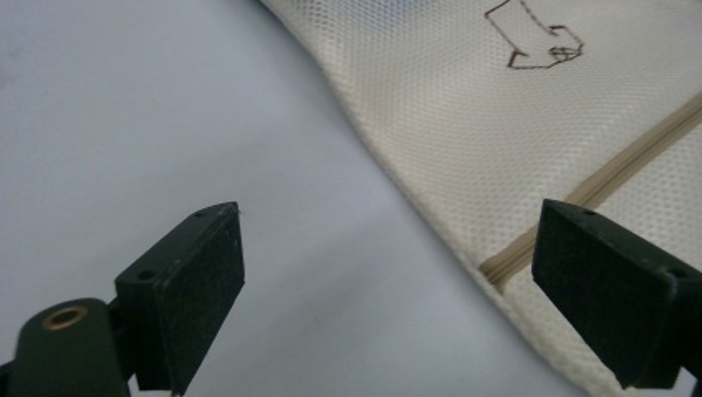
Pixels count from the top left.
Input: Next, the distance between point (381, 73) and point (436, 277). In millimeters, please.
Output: around 117 mm
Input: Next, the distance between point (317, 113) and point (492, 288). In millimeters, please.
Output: around 131 mm
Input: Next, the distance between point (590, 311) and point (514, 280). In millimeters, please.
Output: around 85 mm
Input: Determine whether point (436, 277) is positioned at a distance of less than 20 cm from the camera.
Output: yes
